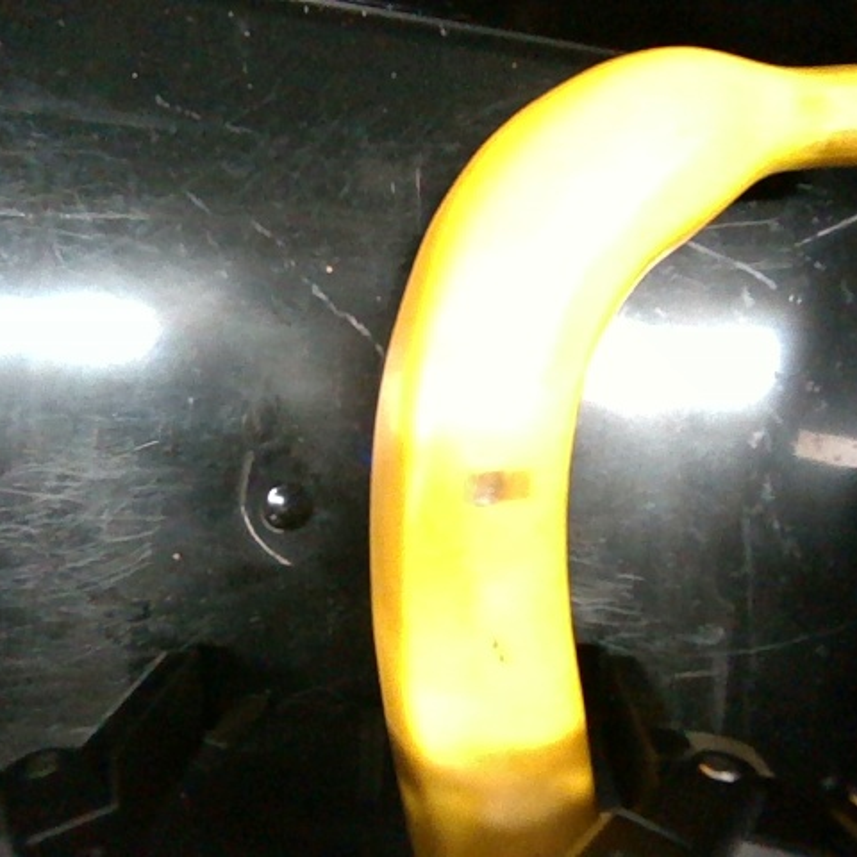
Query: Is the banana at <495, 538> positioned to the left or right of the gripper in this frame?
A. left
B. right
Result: B.
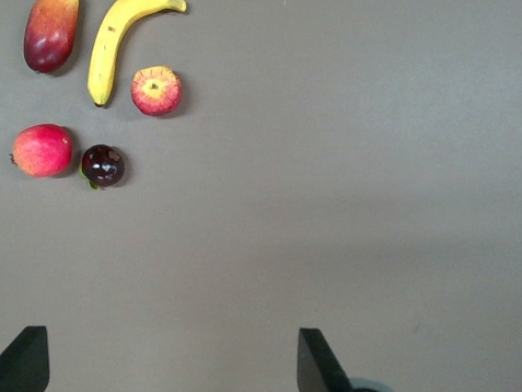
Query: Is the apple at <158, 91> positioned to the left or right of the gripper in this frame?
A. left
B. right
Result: A.
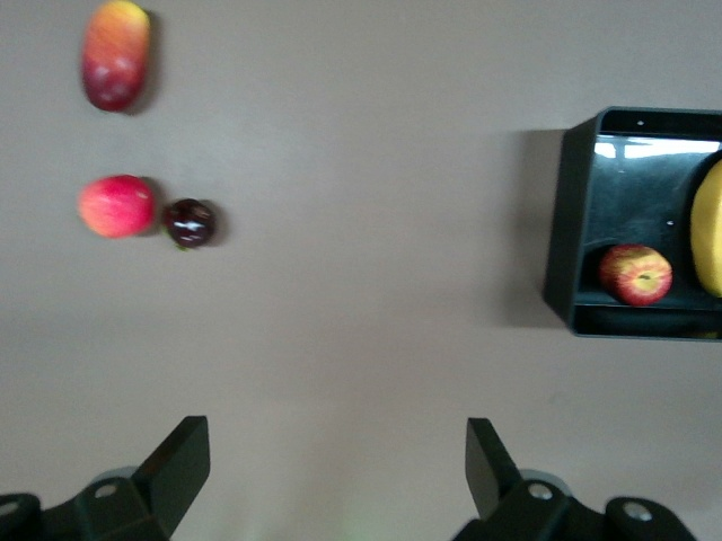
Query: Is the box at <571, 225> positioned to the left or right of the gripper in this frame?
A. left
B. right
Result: B.
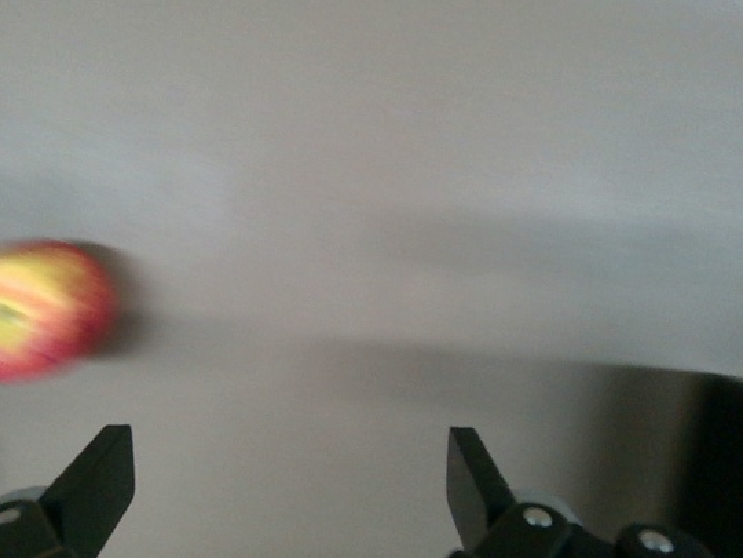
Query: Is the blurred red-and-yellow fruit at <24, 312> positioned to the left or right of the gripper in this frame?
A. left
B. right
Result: A.
